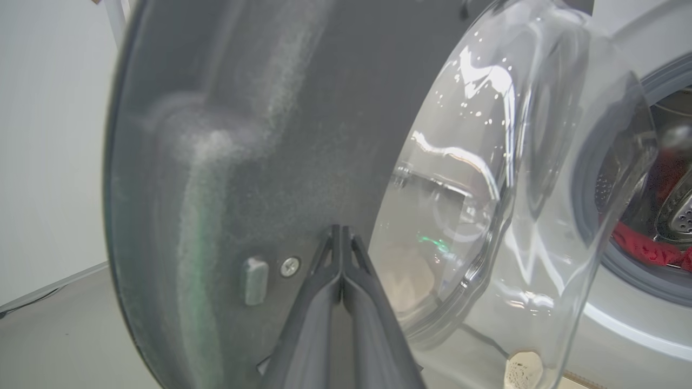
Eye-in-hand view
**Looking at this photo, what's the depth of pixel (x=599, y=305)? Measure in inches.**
15.5 in.

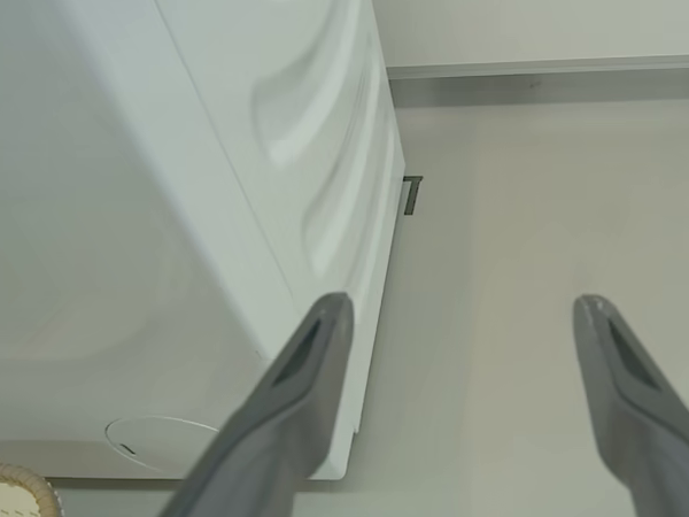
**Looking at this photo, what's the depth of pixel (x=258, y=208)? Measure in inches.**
13.3 in.

